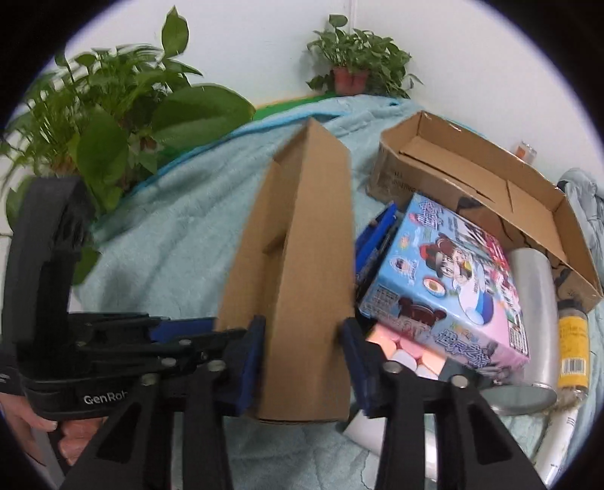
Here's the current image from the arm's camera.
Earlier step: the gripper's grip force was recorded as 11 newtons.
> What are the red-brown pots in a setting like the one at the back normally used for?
A pot like that is normally used for growing a plant.
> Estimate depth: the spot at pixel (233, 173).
32.7 cm
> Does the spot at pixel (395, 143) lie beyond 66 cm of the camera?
No
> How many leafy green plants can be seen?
There are two leafy green plants.
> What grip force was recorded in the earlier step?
The recorded grip force was 11 newtons.
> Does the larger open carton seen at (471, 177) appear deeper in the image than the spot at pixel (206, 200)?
Yes
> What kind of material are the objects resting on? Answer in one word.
Fabric
